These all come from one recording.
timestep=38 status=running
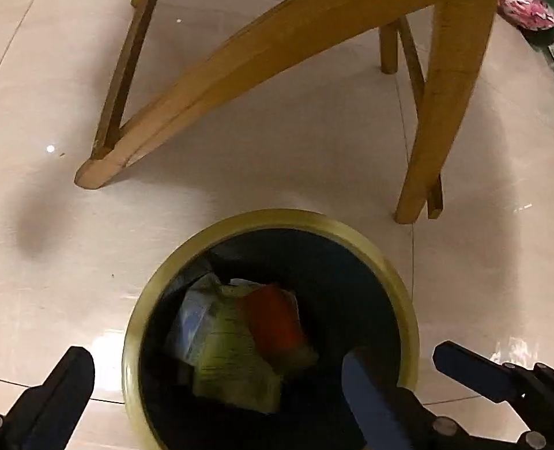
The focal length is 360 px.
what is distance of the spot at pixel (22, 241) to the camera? About 0.396 metres.
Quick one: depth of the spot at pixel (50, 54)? About 0.464 metres.
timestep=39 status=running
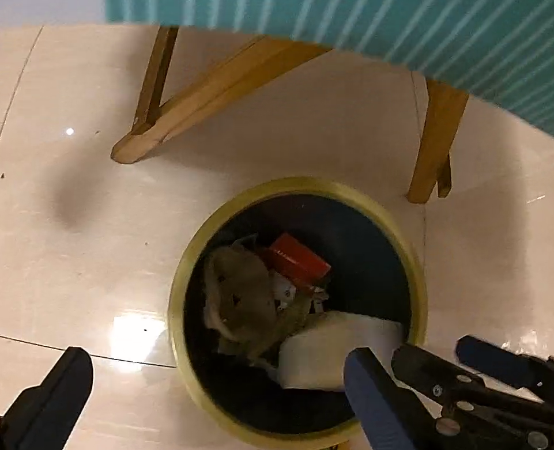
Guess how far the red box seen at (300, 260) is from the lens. About 0.416 metres.
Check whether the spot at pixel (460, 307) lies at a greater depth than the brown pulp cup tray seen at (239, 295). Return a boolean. True
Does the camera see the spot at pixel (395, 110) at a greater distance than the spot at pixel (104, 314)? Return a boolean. True
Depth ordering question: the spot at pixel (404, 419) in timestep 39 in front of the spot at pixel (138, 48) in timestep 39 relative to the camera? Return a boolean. True
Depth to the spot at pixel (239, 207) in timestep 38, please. About 0.498 metres.
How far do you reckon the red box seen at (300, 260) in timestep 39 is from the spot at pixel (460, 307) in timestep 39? About 0.393 metres.
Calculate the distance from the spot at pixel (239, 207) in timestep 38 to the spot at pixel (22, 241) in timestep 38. About 0.313 metres.
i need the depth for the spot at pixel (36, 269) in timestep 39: About 0.433 metres.
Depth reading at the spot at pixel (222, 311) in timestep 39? About 0.365 metres.
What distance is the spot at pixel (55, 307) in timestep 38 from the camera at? About 0.394 metres.
